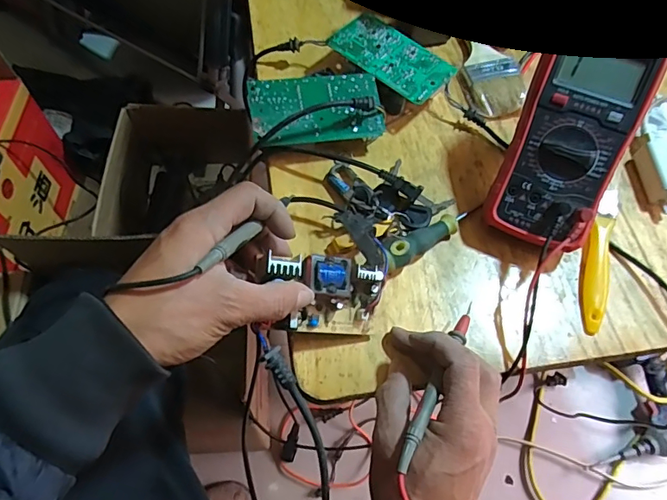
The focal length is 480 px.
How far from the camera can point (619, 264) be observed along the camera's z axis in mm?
430

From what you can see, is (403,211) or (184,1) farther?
(184,1)

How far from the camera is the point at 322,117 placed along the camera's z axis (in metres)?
0.451

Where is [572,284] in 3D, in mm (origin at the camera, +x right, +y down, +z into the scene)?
(209, 30, 420)

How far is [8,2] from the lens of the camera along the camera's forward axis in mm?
1148

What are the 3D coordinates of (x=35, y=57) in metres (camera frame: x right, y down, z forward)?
(-0.780, -0.505, 1.260)

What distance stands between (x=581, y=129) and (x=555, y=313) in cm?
15.3

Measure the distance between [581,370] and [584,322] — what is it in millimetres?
632

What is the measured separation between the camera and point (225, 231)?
0.992 ft

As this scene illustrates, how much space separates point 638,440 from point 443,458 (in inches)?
30.42

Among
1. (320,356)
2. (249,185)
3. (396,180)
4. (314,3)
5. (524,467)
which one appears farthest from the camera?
(524,467)

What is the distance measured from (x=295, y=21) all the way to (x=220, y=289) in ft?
1.295

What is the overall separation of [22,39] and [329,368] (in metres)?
1.364

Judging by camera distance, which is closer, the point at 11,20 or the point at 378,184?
the point at 378,184

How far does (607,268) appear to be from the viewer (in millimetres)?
421

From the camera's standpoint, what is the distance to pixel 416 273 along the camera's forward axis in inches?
16.37

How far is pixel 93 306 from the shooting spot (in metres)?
0.258

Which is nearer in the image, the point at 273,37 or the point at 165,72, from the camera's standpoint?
the point at 273,37

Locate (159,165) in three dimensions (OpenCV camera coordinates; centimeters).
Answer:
(-37.1, -18.1, 102.5)

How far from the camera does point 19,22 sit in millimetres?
1223

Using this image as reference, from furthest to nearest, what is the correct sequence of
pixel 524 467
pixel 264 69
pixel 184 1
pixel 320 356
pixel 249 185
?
pixel 184 1 > pixel 524 467 > pixel 264 69 > pixel 320 356 > pixel 249 185

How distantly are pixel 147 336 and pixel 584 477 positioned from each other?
86.5 cm

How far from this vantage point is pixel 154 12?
118.6cm
